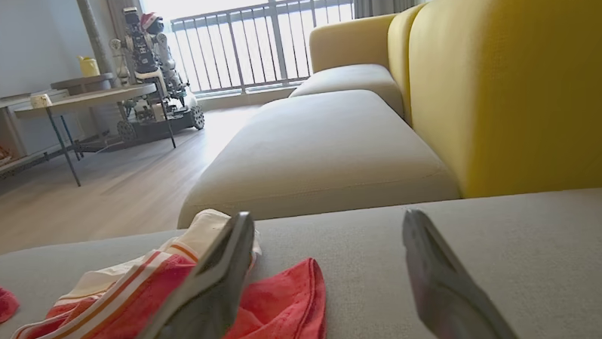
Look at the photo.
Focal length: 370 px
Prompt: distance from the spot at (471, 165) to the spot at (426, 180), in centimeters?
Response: 8.5 cm

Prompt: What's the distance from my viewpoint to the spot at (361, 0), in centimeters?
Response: 306.8 cm

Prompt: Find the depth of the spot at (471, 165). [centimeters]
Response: 64.3 cm

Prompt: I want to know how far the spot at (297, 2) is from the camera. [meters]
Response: 3.280 m

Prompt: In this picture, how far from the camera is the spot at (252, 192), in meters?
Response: 0.735 m

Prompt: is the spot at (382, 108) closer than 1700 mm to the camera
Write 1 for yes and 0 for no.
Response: 1

